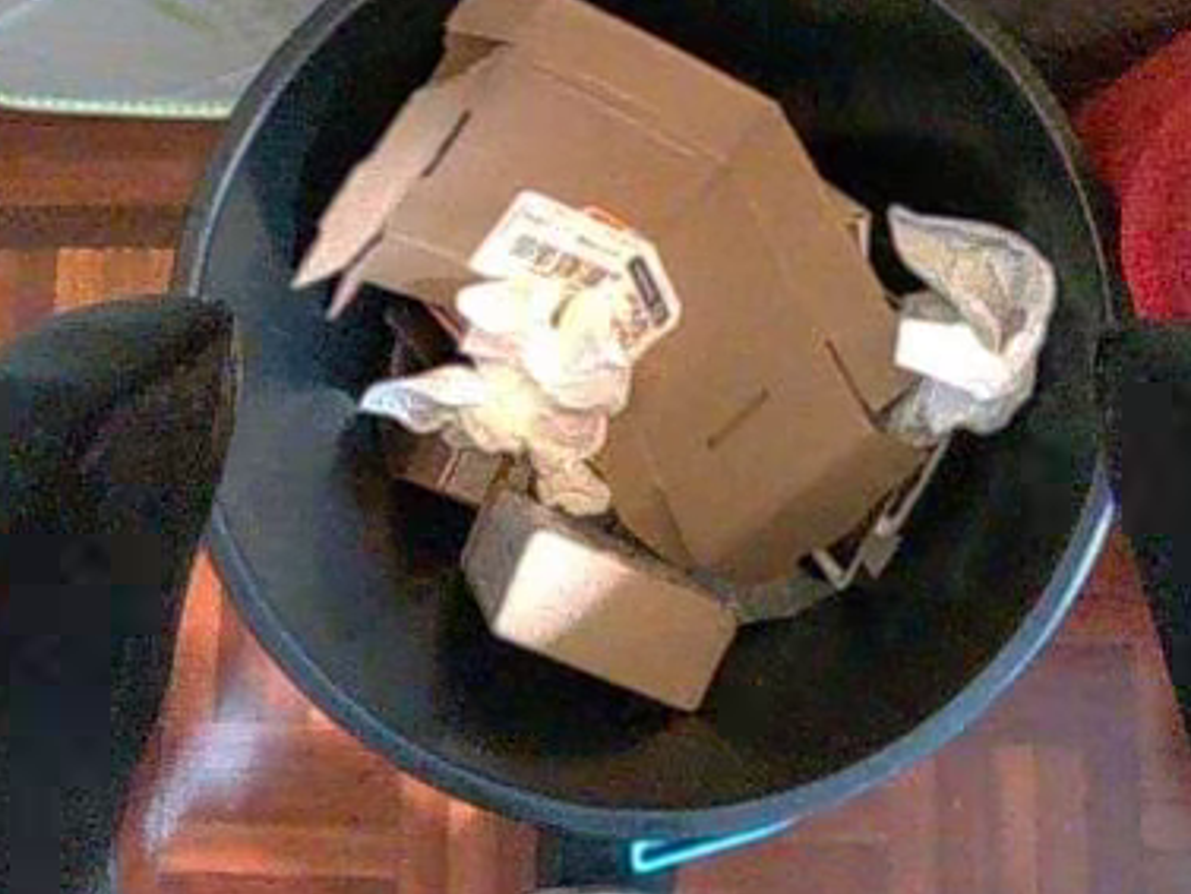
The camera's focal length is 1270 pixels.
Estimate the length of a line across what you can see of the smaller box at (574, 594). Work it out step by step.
Actual size ≈ 11.1 cm
Edge pixels: (466, 547), (720, 659)
Apparent size = √((720 − 466)² + (659 − 547)²) = 278 px
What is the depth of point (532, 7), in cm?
43.2
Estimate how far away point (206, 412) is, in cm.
9.3
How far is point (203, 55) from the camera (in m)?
0.582
